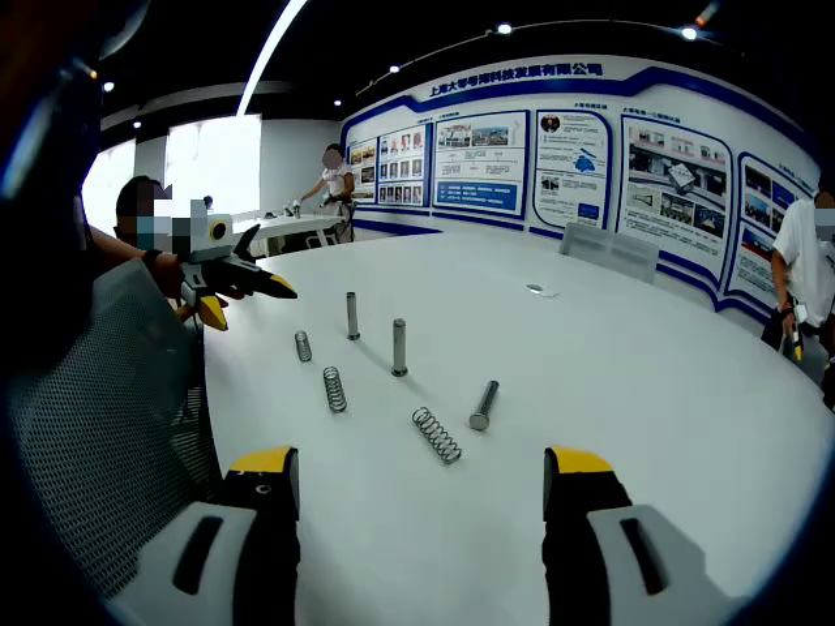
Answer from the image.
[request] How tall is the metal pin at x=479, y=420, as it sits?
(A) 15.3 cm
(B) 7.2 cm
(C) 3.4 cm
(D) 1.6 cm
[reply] D
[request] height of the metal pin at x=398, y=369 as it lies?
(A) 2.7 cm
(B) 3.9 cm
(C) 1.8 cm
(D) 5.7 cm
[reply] D
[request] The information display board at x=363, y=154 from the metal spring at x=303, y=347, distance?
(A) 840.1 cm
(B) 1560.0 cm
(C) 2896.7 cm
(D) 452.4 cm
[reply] D
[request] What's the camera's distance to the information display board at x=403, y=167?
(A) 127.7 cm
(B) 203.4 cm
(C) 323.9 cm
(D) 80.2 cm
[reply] C
